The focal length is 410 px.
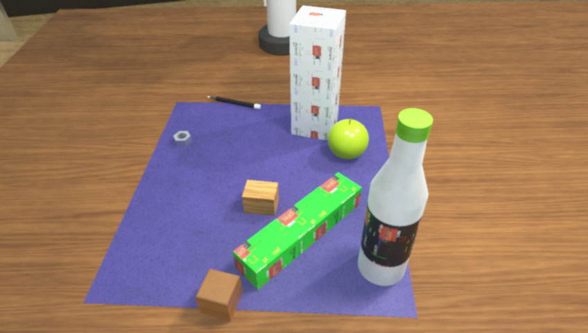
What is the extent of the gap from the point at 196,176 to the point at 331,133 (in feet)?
0.735

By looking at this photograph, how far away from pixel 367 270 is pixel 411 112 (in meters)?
0.216

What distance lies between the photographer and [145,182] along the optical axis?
2.111 ft

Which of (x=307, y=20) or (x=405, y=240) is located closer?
(x=405, y=240)

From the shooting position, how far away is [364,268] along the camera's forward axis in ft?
1.663

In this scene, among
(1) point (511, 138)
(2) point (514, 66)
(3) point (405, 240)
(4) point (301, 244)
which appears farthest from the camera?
(2) point (514, 66)

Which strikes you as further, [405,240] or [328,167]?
[328,167]

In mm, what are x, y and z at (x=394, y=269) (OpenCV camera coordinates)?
(118, 121, 484)

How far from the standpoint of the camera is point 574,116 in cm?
76.2

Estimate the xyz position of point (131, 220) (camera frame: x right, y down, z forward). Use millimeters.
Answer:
(-232, 77, 588)

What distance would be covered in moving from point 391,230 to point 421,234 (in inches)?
5.88

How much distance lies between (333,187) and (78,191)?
1.273 feet

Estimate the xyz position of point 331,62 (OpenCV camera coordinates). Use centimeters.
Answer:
(5.5, -15.4, 61.4)

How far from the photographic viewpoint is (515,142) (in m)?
0.708

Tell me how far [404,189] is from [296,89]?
31.6 centimetres

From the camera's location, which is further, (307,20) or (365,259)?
(307,20)

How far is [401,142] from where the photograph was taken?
0.380 m

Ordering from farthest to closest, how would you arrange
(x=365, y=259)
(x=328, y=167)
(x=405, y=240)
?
(x=328, y=167) → (x=365, y=259) → (x=405, y=240)

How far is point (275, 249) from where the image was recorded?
1.651 feet

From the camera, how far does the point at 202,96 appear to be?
32.36 inches

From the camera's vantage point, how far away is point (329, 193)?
0.571 metres

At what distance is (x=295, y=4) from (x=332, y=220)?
0.554 m

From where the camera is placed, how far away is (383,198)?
1.368 ft
